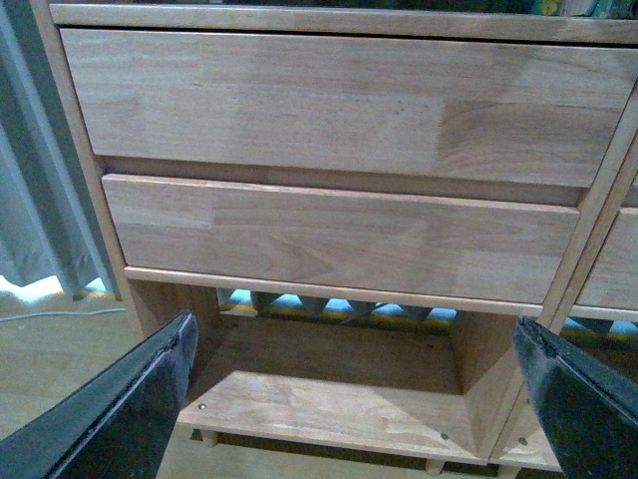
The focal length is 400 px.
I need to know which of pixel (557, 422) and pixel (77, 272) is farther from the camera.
pixel (77, 272)

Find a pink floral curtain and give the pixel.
I can't answer that: there isn't a pink floral curtain in the photo.

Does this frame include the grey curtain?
yes

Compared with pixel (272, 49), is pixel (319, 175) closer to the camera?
no

